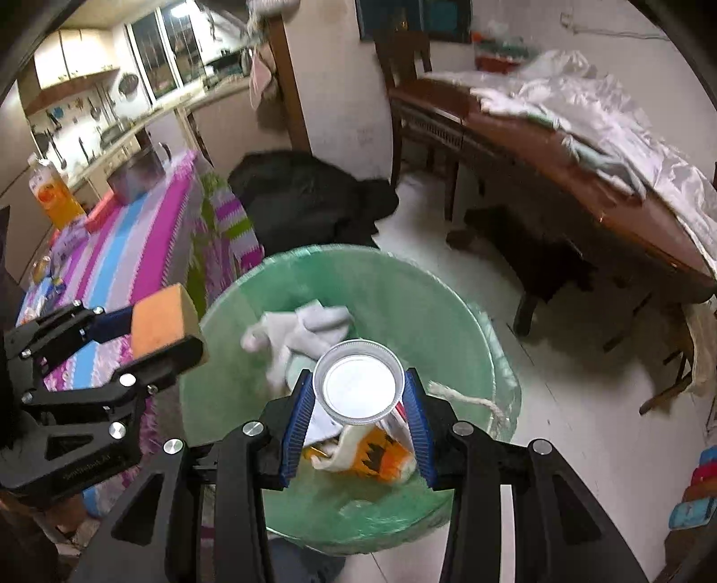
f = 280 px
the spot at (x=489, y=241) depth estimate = 94.0 cm.
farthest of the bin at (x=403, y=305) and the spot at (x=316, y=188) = The spot at (x=316, y=188).
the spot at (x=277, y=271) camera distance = 25.0 cm.
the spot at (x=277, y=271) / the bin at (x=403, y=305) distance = 12.1 cm.
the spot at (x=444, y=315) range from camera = 21.8 cm.
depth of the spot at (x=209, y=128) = 112.9 cm.
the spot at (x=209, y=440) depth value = 18.6 cm.
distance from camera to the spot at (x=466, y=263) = 110.7 cm.
